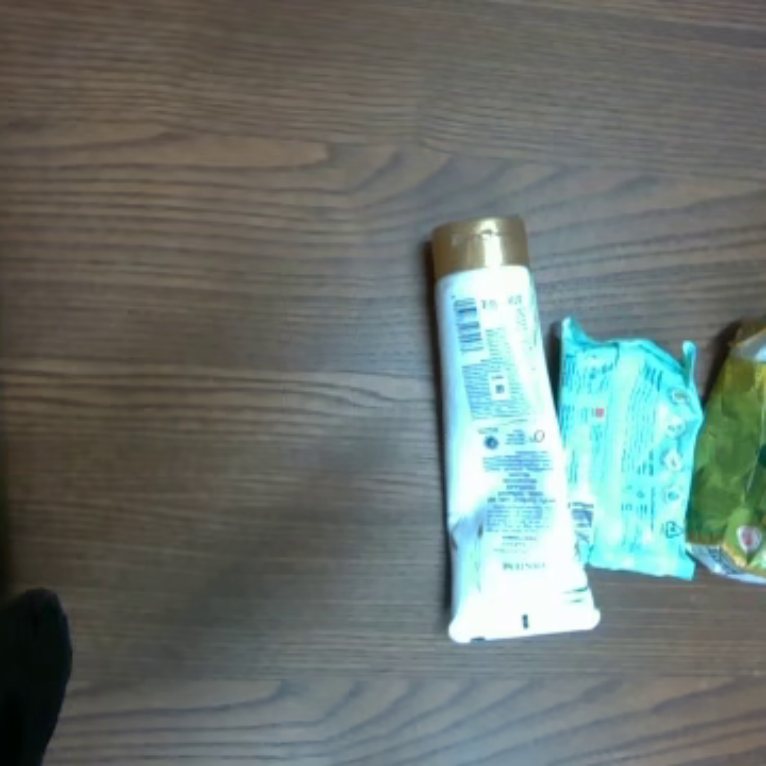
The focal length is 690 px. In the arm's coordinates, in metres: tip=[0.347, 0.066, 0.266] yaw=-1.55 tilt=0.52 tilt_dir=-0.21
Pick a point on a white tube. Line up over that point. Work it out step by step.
White tube: pixel (518, 581)
Where the gripper would land: (349, 473)
Offset right in the picture ≈ 0.082 m
Offset up in the picture ≈ -0.052 m
Picture right, in the arm's axes = (cos(yaw), sin(yaw)) = (cos(-1.55), sin(-1.55)) = (0.021, -1.000)
Picture up, in the arm's axes = (-sin(yaw), cos(yaw)) = (1.000, 0.021)
Move = offset right × picture right + offset up × picture up = 0.082 × (0.021, -1.000) + (-0.052) × (1.000, 0.021) = (-0.050, -0.083) m
New position = tip + move = (0.347, 0.066) + (-0.050, -0.083) = (0.297, -0.017) m
Length of the move = √((-0.050)² + (-0.083)²) = 0.097 m
Already lined up (within 0.02 m)? 0.097 ≥ 0.02, so no
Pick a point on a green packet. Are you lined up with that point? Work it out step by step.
Green packet: pixel (633, 415)
Where the gripper would land: (349, 473)
Offset right in the picture ≈ 0.147 m
Offset up in the picture ≈ 0.031 m
Picture right, in the arm's axes = (cos(yaw), sin(yaw)) = (cos(-1.55), sin(-1.55)) = (0.021, -1.000)
Picture up, in the arm's axes = (-sin(yaw), cos(yaw)) = (1.000, 0.021)
Move = offset right × picture right + offset up × picture up = 0.147 × (0.021, -1.000) + 0.031 × (1.000, 0.021) = (0.034, -0.146) m
New position = tip + move = (0.347, 0.066) + (0.034, -0.146) = (0.381, -0.080) m
Length of the move = √(0.034² + (-0.146)²) = 0.150 m
Lined up (within 0.02 m)? 0.150 ≥ 0.02, so no
